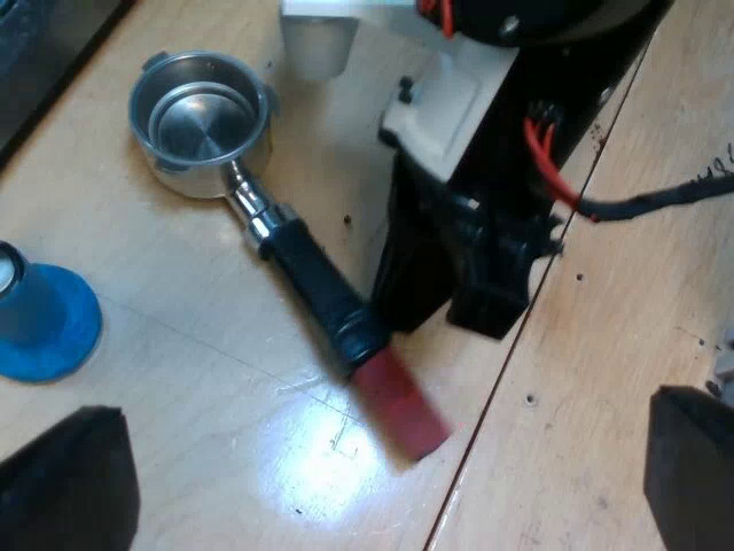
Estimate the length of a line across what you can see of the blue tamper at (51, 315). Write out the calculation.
True size ≈ 4.9 cm
Edge pixels: (51, 264), (51, 380)
Apparent size = 380 - 264 = 116 px
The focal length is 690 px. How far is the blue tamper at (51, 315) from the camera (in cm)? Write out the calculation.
Distance from the camera = focal length · true size / apparent size = 690 · 4.9 / 116 = 29.1 cm
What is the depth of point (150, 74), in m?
0.31
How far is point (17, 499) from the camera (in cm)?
8.6
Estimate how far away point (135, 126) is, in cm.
29.7
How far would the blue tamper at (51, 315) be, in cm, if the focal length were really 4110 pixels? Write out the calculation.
Distance from the camera = focal length · true size / apparent size = 4110 · 4.9 / 116 = 173.6 cm
